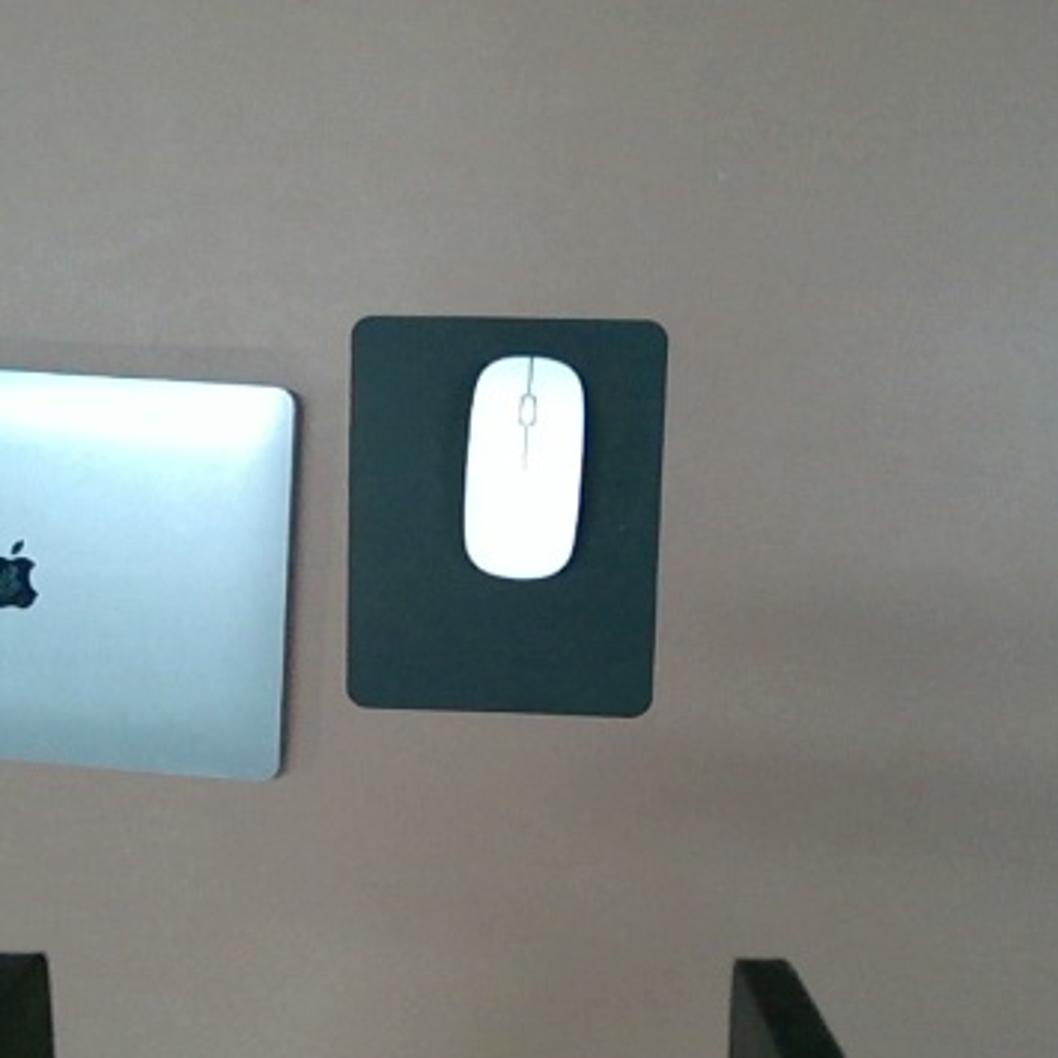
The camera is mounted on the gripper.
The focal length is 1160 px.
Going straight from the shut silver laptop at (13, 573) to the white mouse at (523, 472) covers 28cm.
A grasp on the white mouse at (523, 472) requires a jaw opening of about 6cm.
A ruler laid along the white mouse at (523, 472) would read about 11cm.
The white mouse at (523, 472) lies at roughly 60cm from the camera.
